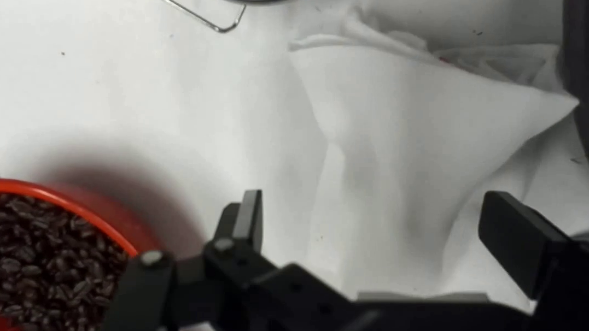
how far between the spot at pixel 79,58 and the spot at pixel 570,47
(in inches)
9.4 in
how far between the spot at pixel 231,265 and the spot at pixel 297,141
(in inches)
5.1 in
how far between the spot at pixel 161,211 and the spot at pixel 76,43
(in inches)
4.4 in
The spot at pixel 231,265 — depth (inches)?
4.1 in
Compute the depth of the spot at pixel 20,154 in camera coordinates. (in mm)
263 mm
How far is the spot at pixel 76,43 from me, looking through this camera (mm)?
226 mm
